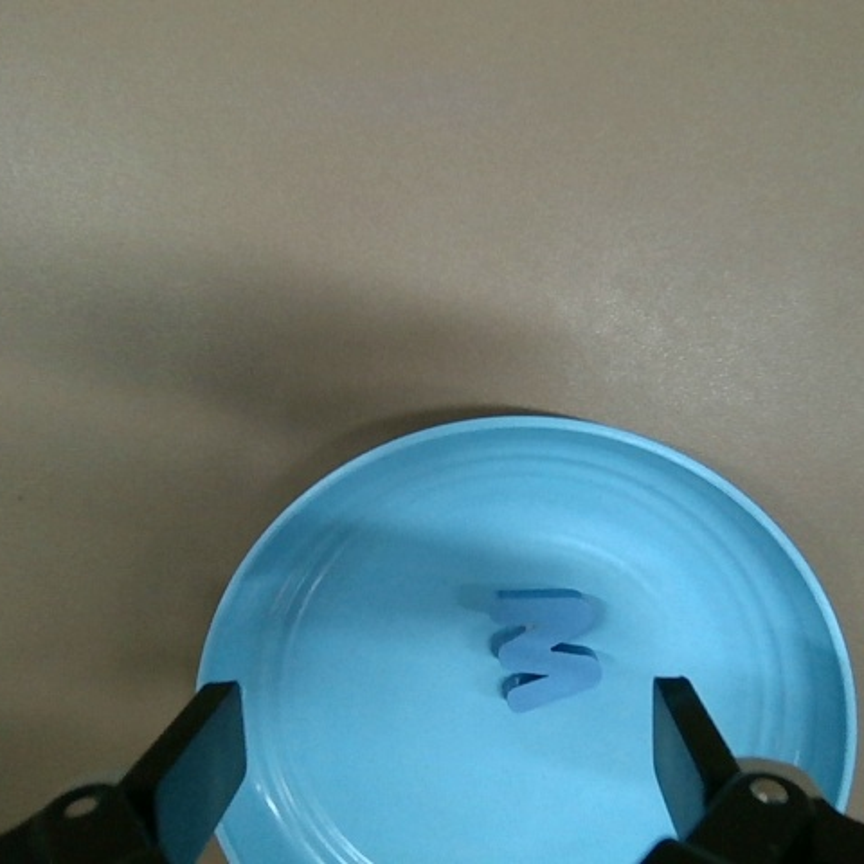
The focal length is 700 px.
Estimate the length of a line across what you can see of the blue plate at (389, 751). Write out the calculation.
Actual size ≈ 18.4 cm
Edge pixels: (207, 639), (841, 639)
Size in the image = 841 - 207 = 634 px
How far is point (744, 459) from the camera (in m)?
0.220
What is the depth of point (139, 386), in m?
0.219
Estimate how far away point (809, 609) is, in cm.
20.3
